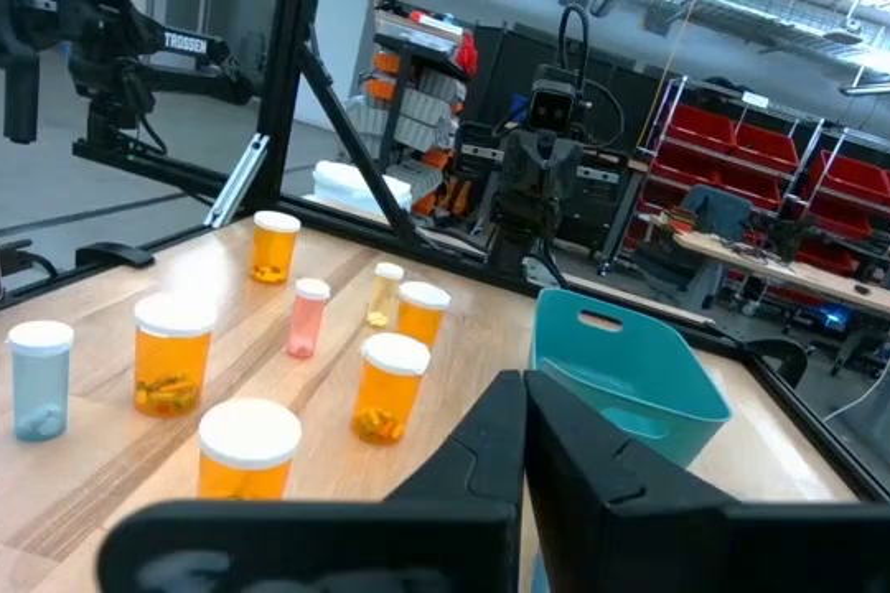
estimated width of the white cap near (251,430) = 44 mm
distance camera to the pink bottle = 421 mm
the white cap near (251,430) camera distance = 245 mm
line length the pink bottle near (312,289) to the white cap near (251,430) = 190 mm
